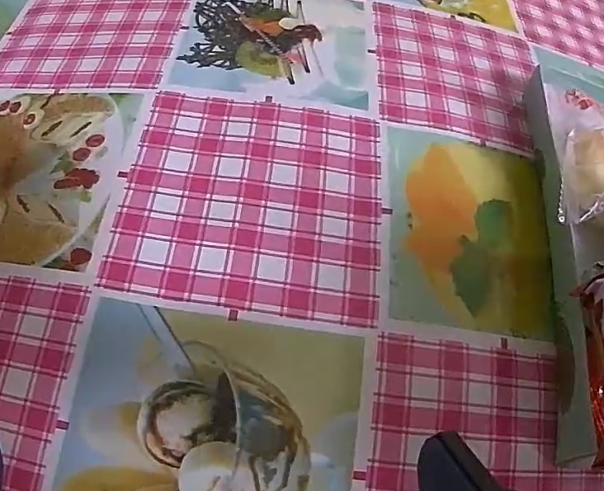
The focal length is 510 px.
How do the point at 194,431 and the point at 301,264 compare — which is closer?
the point at 194,431

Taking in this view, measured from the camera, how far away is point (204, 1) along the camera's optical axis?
0.317m

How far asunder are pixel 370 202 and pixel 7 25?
28.2 centimetres

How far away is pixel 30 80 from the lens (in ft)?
0.881

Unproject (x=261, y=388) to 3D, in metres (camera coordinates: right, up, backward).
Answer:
(-0.015, -0.056, -0.194)

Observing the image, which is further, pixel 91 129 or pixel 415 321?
pixel 91 129

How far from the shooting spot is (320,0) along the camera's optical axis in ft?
1.083

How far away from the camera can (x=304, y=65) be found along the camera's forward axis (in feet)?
0.956

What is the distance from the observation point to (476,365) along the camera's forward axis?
0.211 meters

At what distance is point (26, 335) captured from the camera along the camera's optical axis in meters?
0.190

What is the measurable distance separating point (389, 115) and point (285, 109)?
0.059 m

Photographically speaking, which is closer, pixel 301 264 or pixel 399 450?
pixel 399 450

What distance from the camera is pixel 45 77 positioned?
0.271 metres

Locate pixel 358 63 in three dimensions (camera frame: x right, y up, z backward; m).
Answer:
(0.038, 0.111, -0.298)

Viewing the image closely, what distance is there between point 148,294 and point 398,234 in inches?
4.67

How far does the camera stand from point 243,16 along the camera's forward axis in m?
0.312

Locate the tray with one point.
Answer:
(541, 112)

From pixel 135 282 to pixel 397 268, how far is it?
117mm
